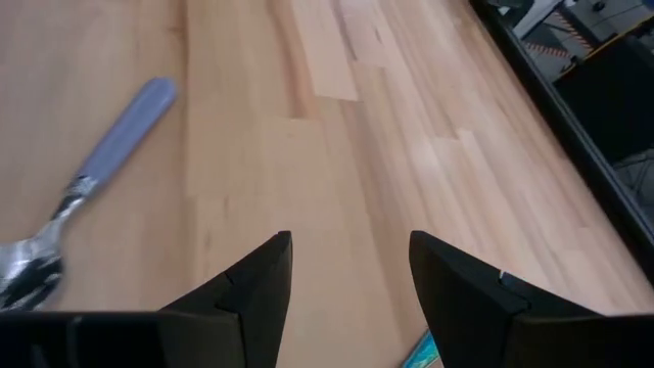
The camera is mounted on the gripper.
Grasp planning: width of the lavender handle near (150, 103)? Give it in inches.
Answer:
I'd put it at 0.7 inches.
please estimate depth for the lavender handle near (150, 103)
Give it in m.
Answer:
Estimated at 0.198 metres.
